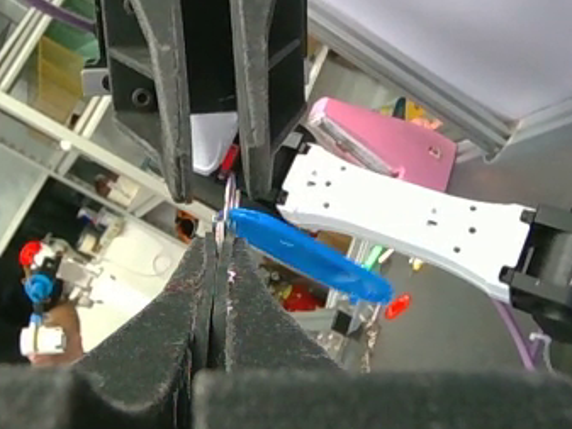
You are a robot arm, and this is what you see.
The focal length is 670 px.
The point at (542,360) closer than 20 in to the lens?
No.
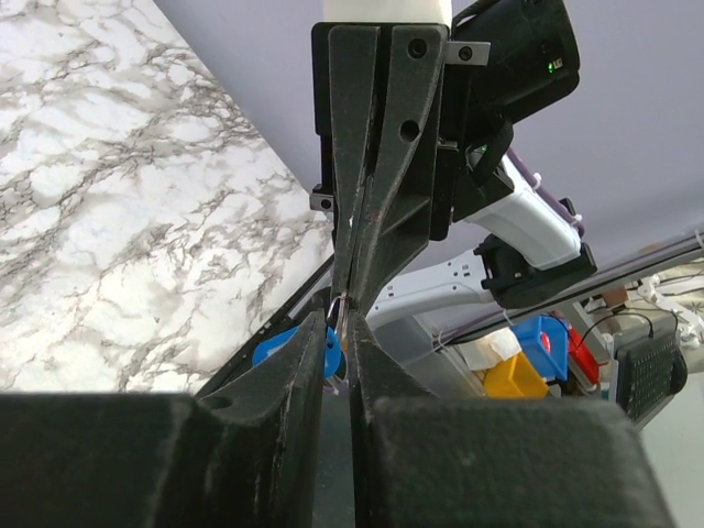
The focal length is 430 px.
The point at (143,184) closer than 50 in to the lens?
Yes.
